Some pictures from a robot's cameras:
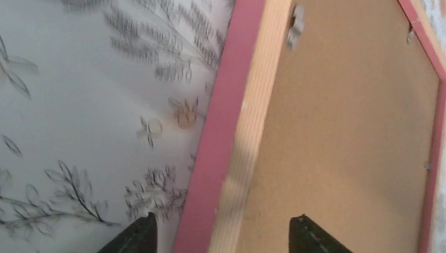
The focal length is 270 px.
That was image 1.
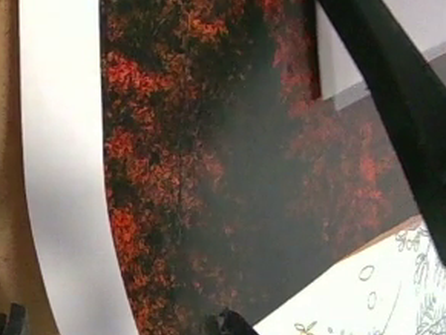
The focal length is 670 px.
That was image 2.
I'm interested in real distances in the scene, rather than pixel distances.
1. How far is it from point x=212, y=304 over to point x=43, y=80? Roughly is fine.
around 7 cm
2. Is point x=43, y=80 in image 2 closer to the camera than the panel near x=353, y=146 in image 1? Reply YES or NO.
YES
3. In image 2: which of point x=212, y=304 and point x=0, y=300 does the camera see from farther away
point x=212, y=304
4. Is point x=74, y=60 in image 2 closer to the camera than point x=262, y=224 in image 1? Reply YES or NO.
YES
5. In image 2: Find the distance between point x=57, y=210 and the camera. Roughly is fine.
around 10 cm
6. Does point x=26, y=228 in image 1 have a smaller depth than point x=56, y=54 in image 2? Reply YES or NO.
YES
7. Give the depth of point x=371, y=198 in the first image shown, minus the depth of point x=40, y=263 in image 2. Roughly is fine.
11 cm
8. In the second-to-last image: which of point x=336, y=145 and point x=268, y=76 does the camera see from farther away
point x=336, y=145
